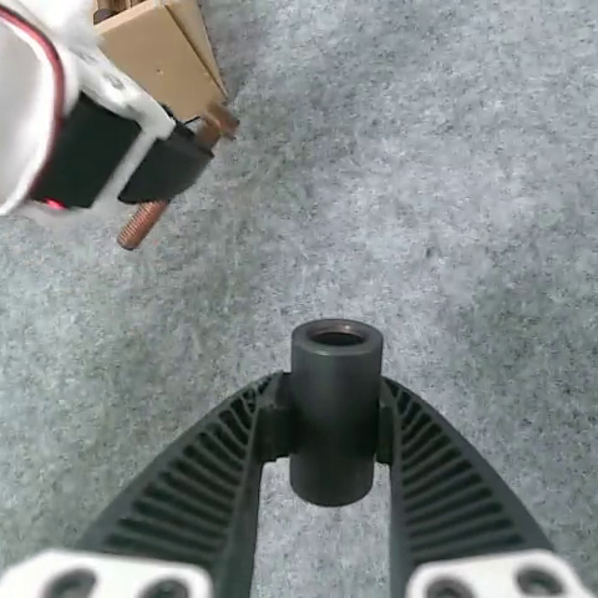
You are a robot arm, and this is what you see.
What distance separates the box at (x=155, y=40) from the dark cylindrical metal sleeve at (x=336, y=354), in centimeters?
21.8

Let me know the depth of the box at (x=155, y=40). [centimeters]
26.2

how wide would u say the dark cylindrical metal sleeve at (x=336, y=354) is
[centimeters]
1.8

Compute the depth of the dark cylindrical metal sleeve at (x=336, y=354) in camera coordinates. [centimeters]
11.4

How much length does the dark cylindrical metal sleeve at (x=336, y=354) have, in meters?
0.042

